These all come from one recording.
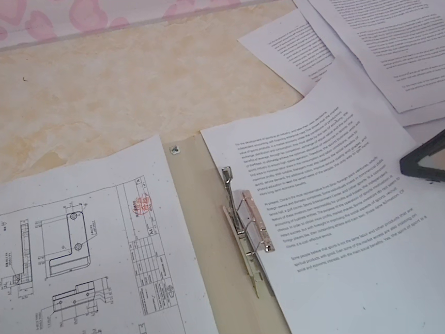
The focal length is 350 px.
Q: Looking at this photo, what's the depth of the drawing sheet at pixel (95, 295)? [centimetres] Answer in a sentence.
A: From the viewpoint of this photo, the drawing sheet at pixel (95, 295) is 31.9 centimeters away.
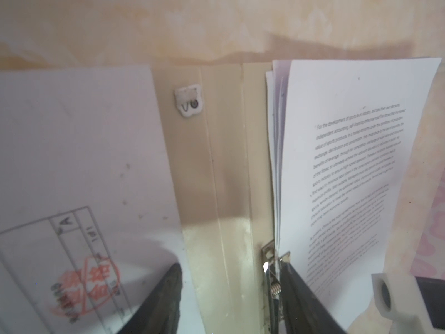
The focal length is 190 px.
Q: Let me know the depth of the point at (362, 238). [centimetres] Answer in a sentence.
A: The z-distance from the camera to the point at (362, 238) is 19.1 centimeters.
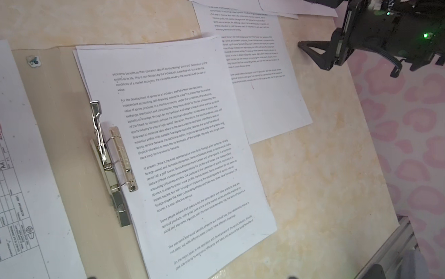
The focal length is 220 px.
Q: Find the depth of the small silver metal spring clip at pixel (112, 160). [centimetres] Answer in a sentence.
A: Measured from the camera, the small silver metal spring clip at pixel (112, 160) is 23.6 centimeters away.
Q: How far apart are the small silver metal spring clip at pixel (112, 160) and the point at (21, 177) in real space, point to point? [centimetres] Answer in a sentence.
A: Between the small silver metal spring clip at pixel (112, 160) and the point at (21, 177), the distance is 8.6 centimeters.
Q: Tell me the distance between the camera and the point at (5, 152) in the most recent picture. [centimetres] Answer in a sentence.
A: The point at (5, 152) in the most recent picture appears at a camera distance of 18.8 centimeters.
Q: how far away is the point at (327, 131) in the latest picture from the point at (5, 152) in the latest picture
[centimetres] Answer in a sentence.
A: The actual distance between the point at (5, 152) in the latest picture and the point at (327, 131) in the latest picture is close to 55.4 centimeters.
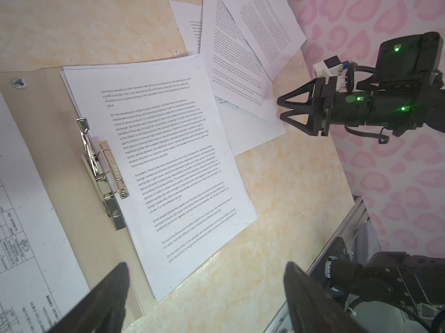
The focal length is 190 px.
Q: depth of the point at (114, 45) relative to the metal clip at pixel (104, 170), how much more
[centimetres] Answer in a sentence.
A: In this image, the point at (114, 45) is behind the metal clip at pixel (104, 170) by roughly 4.5 centimeters.
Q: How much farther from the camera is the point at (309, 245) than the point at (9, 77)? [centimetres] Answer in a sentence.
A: The depth of the point at (309, 245) exceeds that of the point at (9, 77) by 27.3 centimeters.
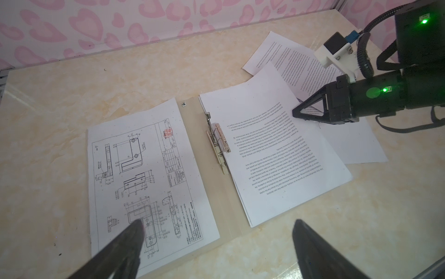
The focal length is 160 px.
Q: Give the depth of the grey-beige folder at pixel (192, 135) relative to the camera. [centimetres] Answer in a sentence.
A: Measured from the camera, the grey-beige folder at pixel (192, 135) is 35.9 centimeters away.
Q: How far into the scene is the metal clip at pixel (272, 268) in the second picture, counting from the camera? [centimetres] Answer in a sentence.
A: The distance from the camera to the metal clip at pixel (272, 268) in the second picture comes out to 12.3 centimeters.
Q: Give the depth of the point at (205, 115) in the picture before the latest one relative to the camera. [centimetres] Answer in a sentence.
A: From where the picture was taken, the point at (205, 115) in the picture before the latest one is about 34.0 centimeters away.
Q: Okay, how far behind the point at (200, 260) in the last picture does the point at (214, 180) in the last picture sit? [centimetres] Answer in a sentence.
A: The point at (214, 180) in the last picture is more remote from the camera than the point at (200, 260) in the last picture by 5.6 centimeters.
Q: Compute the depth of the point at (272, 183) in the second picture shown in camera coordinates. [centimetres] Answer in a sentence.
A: The depth of the point at (272, 183) in the second picture shown is 10.8 centimeters.
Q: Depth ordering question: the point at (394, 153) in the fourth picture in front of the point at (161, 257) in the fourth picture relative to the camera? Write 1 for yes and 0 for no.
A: 0
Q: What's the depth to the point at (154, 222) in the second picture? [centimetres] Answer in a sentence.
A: Judging by eye, the point at (154, 222) in the second picture is 7.8 centimeters from the camera.
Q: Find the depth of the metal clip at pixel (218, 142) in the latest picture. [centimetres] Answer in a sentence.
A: The distance between the lens and the metal clip at pixel (218, 142) in the latest picture is 34.3 centimeters.
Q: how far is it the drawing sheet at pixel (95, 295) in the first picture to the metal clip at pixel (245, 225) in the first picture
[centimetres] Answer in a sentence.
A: A string stretched from the drawing sheet at pixel (95, 295) in the first picture to the metal clip at pixel (245, 225) in the first picture would measure 16.5 centimeters.
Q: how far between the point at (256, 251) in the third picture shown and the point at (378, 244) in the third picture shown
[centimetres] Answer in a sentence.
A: A string stretched from the point at (256, 251) in the third picture shown to the point at (378, 244) in the third picture shown would measure 37.3 centimeters.
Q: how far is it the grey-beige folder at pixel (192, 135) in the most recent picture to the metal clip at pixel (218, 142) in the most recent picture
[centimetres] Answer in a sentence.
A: The distance of the grey-beige folder at pixel (192, 135) in the most recent picture from the metal clip at pixel (218, 142) in the most recent picture is about 6.2 centimeters.
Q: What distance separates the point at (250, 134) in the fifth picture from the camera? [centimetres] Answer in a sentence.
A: The point at (250, 134) in the fifth picture has a depth from the camera of 36.7 centimeters.
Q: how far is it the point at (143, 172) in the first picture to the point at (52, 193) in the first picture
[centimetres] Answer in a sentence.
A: The Euclidean distance from the point at (143, 172) in the first picture to the point at (52, 193) in the first picture measures 10.7 centimeters.
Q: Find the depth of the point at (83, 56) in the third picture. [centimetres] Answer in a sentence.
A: The camera sees the point at (83, 56) in the third picture at a depth of 25.4 centimeters.
